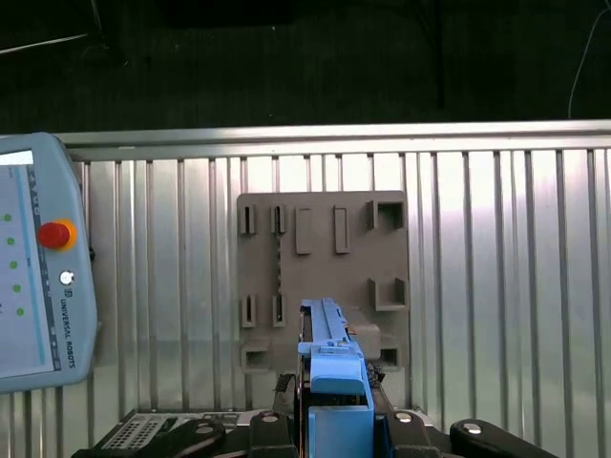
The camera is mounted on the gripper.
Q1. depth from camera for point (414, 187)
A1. 0.471 meters

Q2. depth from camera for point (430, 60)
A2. 1.294 meters

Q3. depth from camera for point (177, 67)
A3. 1.305 meters

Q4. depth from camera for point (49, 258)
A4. 0.430 meters

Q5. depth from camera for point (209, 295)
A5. 0.468 meters

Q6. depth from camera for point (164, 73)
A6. 1.306 meters

